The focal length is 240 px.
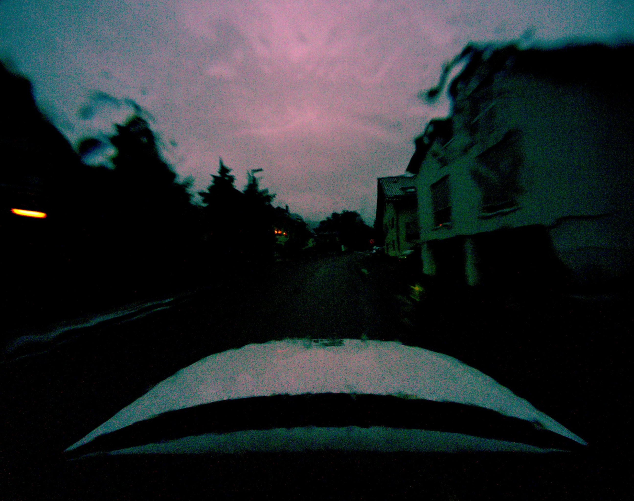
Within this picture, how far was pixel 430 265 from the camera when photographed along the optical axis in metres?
13.1

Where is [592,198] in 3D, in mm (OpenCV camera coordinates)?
(6015, -1109, 5260)

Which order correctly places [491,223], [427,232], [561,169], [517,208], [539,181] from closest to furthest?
[561,169]
[539,181]
[517,208]
[491,223]
[427,232]

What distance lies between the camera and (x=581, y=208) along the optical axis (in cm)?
550

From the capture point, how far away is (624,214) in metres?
5.20

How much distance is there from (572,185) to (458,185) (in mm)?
4593

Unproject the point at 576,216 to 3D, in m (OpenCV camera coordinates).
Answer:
(6.04, -0.75, 5.61)

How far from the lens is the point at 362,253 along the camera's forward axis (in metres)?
34.1

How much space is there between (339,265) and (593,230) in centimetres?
1722

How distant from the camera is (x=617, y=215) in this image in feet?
17.0

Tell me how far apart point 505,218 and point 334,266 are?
14.7 metres

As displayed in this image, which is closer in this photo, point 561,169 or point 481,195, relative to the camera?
point 561,169

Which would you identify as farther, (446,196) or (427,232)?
(427,232)

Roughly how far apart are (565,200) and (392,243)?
21541mm

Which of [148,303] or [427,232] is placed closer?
[148,303]

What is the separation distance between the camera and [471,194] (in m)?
9.28

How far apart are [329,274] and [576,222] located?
36.0ft

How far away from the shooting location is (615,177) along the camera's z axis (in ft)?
17.2

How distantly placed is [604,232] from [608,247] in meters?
0.36

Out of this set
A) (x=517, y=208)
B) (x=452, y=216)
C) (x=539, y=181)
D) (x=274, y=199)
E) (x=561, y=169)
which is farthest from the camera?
(x=274, y=199)

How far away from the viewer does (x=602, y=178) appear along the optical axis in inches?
206

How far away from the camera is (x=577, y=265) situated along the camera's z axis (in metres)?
5.65

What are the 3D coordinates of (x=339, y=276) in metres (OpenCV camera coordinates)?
(1.05, 1.58, 13.93)
